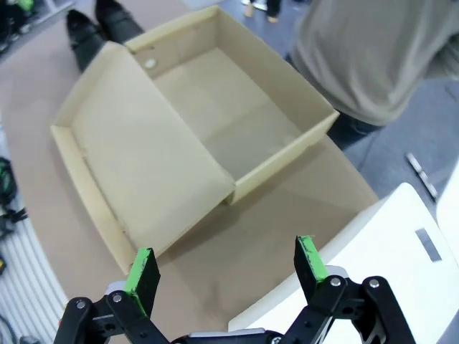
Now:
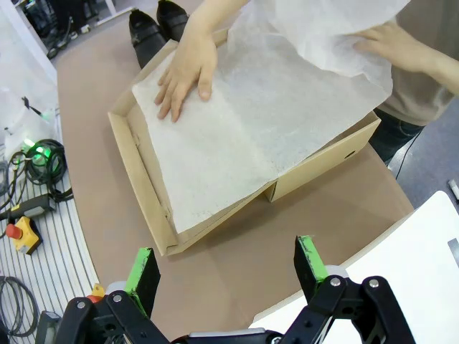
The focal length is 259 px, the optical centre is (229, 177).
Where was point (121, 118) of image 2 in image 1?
[65, 129]
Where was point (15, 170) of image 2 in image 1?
out of view
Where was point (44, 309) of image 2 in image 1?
[22, 334]
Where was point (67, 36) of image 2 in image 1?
[8, 38]
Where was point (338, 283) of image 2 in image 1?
on the gripper
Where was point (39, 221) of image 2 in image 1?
[0, 245]
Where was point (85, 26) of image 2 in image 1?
[26, 25]
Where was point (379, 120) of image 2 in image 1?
[335, 112]
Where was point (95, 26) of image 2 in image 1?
[36, 25]
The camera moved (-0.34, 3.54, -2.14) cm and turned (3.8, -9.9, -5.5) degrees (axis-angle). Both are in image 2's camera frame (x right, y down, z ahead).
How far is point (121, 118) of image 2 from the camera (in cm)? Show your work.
Same point in image 1: (65, 129)
Lens distortion: too large to triangulate
Estimated depth ≈ 52.7 cm
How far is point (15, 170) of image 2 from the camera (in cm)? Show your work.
Same point in image 1: out of view, so can't triangulate
Estimated depth ≈ 60.6 cm
